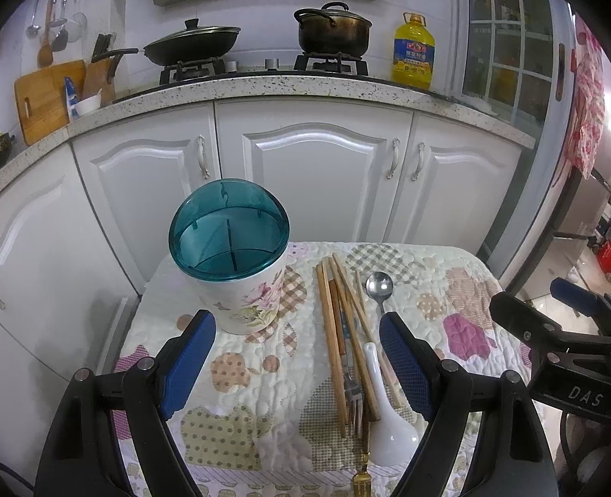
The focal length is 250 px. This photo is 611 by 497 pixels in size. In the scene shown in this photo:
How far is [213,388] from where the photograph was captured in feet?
0.71

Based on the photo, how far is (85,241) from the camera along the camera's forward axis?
0.51 meters

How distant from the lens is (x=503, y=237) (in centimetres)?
67.8

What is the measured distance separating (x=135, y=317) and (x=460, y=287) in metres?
0.49

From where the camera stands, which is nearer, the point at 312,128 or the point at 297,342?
the point at 297,342

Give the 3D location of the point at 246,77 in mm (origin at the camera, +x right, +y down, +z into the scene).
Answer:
(-111, -330, 382)

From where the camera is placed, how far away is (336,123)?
482mm

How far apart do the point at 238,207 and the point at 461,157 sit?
0.60 meters

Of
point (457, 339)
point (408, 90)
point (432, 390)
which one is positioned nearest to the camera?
point (432, 390)

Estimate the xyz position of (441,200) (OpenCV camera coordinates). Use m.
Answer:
(0.400, -0.141, 0.633)

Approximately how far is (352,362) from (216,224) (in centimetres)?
22.3

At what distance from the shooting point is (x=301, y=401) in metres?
0.22

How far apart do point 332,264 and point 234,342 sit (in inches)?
7.11

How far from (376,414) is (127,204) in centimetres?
73.7

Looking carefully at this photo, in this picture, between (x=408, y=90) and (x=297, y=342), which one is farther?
(x=408, y=90)

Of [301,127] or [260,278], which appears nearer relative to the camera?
[260,278]

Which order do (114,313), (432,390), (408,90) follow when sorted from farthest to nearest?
(114,313)
(408,90)
(432,390)

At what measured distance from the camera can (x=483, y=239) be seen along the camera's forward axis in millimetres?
759

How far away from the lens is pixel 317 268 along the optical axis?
1.169 feet

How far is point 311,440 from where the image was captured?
184 millimetres

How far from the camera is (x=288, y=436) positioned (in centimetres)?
18.6

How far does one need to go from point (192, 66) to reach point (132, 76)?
1.605 feet

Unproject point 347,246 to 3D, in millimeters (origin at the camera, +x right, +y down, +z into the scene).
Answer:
(68, -4, 403)
